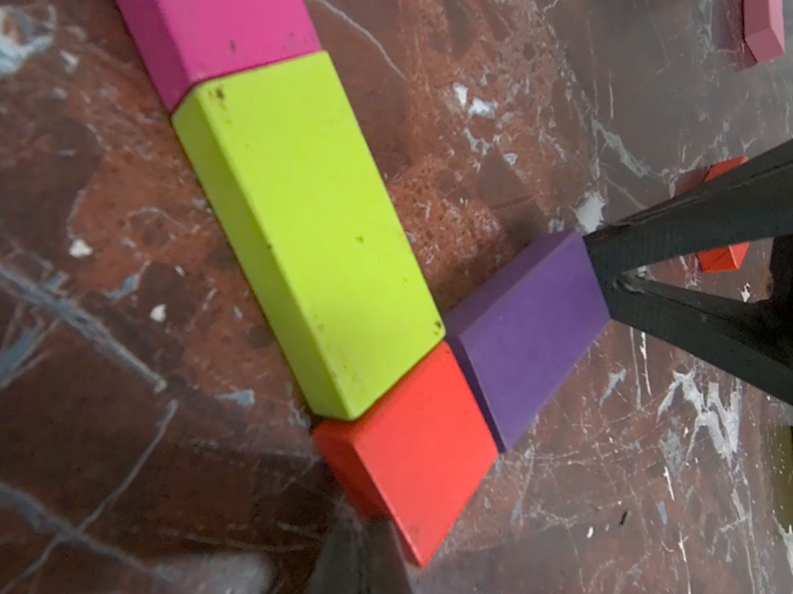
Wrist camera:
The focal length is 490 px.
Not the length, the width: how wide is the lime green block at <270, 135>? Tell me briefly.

The lime green block at <270, 135>: about 1.2 in.

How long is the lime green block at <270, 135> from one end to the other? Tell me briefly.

I make the lime green block at <270, 135> about 2.3 in.

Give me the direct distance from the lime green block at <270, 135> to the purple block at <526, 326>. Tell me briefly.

Around 3.0 in, point to point.

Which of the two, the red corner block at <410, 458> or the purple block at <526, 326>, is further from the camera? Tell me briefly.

The purple block is deeper.

